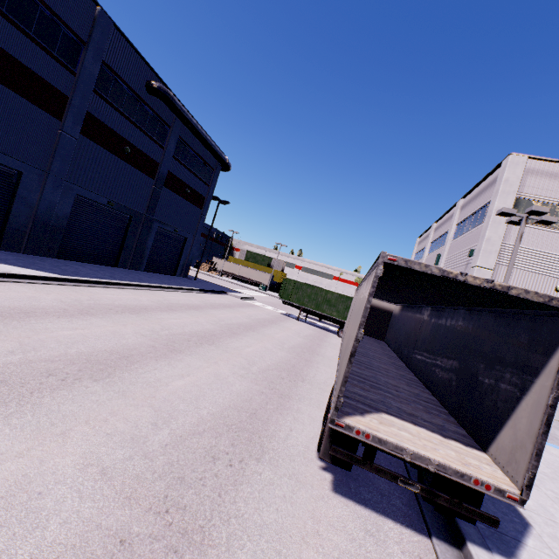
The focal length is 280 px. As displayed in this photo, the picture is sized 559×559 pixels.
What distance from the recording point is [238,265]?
2613 inches

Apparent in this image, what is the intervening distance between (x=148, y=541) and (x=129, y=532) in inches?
9.4

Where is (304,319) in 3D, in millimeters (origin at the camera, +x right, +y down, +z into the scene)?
(2647, 4226, 29719)

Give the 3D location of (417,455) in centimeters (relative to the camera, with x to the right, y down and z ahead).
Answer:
(203, 258, 410)

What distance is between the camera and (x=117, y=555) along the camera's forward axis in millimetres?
2826

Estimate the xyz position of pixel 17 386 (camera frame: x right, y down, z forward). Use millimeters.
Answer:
(-4622, 1884, 4922)

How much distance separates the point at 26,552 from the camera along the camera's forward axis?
2.63m

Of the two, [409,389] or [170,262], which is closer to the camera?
[409,389]

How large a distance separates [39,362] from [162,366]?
2.59 metres

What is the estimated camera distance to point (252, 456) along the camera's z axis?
500 cm

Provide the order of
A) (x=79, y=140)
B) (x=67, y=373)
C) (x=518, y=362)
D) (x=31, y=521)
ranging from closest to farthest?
1. (x=31, y=521)
2. (x=518, y=362)
3. (x=67, y=373)
4. (x=79, y=140)

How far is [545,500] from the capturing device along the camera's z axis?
20.0ft

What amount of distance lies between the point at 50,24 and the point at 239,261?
57.6 metres

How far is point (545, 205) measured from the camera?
57.1 feet

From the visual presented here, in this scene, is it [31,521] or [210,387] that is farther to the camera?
[210,387]

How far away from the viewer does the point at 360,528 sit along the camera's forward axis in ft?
13.5

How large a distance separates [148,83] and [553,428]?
107 ft

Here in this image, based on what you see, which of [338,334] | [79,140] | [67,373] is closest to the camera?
[67,373]

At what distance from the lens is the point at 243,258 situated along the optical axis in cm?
7375

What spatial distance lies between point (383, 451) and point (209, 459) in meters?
3.34

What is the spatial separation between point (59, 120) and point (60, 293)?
11.4 m

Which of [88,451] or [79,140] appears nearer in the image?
[88,451]

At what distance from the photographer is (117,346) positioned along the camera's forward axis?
7.95 m
